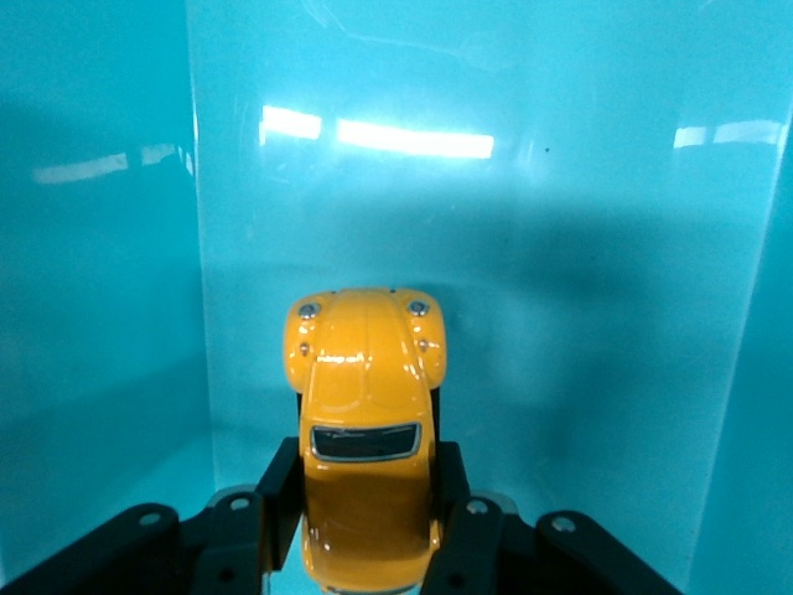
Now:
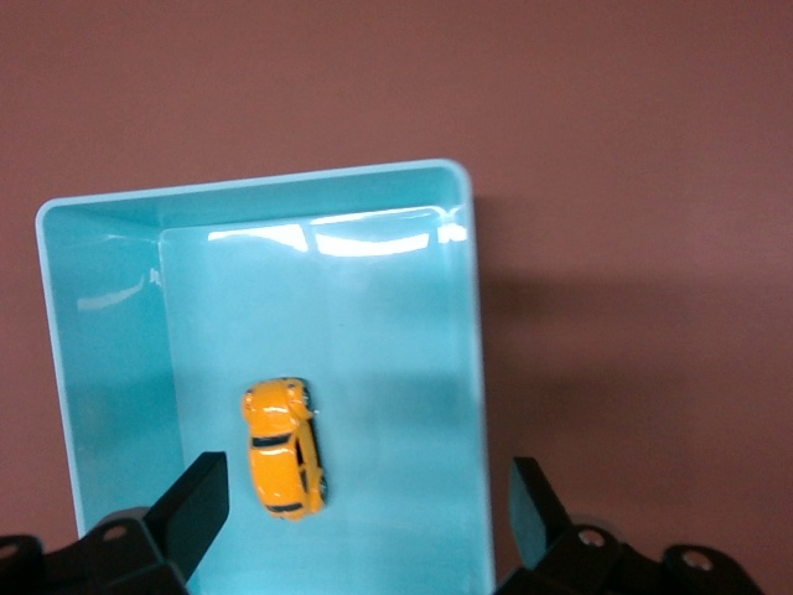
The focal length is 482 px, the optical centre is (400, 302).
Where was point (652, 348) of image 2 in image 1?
out of view
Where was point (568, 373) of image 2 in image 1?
out of view
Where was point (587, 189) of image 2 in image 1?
out of view
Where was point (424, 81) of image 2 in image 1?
out of view
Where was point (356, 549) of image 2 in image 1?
hidden
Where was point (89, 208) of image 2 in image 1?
out of view
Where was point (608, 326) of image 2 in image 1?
out of view
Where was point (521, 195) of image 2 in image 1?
out of view
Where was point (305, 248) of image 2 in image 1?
out of view
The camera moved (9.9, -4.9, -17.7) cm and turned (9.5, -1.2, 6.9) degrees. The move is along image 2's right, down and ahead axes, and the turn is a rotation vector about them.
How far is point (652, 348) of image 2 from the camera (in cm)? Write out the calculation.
Match in image 1: out of view, so can't triangulate
Depth by eye ≈ 34.6 cm
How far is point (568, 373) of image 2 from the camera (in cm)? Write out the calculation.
Match in image 1: out of view, so can't triangulate
Depth by eye ≈ 35.3 cm
